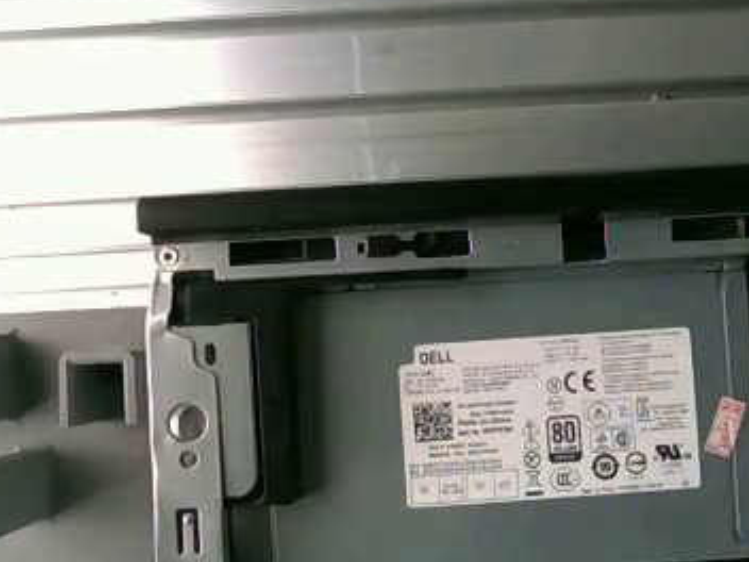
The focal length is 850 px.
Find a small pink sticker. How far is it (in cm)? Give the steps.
Pixel: (724, 424)
Edge pixels: (717, 456), (736, 399)
Apparent span = sqrt((736 - 717)**2 + (456 - 399)**2) = 60 px
Real span ~ 1.6 cm
Distance from the camera = focal length * real span / apparent span = 850 * 1.6 / 60 = 22.7 cm
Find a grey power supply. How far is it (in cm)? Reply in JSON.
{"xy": [345, 503], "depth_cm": 22.0}
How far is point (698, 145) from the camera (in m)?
0.380
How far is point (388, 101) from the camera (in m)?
0.380
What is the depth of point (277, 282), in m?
0.214
